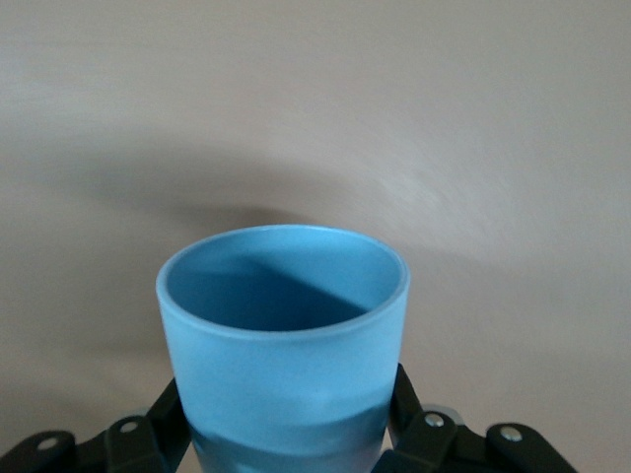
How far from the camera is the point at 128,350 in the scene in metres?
0.231

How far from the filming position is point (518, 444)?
3.80 inches

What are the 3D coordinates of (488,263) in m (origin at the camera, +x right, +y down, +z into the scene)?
(0.101, 0.015, 0.226)

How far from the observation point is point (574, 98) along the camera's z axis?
213 mm

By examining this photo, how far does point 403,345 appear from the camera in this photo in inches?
9.16

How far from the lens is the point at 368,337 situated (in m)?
0.103

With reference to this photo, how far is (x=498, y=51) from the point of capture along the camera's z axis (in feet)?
0.687

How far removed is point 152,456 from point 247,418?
0.082 ft

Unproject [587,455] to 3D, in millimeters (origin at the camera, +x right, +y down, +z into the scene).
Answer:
(174, 141, 245)

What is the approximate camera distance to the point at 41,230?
0.220 metres

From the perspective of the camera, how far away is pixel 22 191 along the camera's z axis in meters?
0.217

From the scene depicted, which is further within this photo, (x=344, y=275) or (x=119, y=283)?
(x=119, y=283)

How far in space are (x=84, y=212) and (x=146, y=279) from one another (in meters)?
0.052

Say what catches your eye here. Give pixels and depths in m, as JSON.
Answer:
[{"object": "cup", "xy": [285, 345], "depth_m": 0.095}]

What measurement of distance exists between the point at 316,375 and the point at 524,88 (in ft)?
0.660

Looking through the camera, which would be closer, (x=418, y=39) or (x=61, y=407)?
(x=418, y=39)

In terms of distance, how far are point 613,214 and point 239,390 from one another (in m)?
0.237

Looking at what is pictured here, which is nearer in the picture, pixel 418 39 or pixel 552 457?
pixel 552 457
